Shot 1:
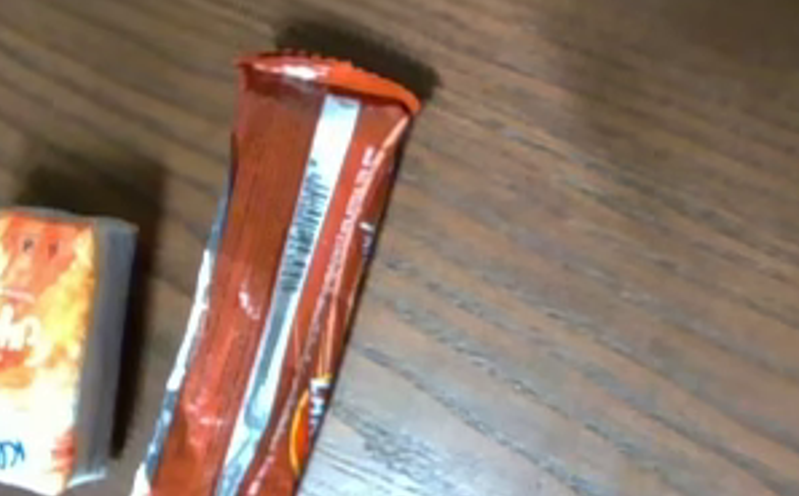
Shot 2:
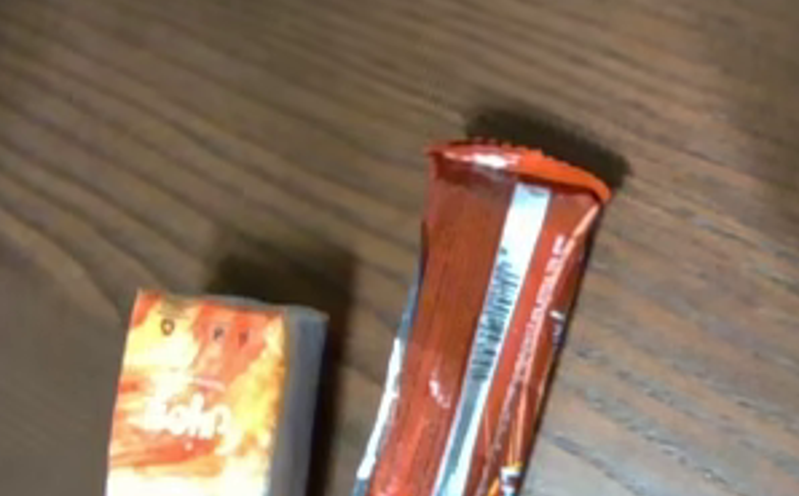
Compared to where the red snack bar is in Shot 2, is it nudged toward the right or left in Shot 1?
Left.
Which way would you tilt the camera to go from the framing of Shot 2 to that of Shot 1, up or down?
Down.
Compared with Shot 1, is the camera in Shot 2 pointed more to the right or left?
Left.
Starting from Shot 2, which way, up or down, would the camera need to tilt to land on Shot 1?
Down.
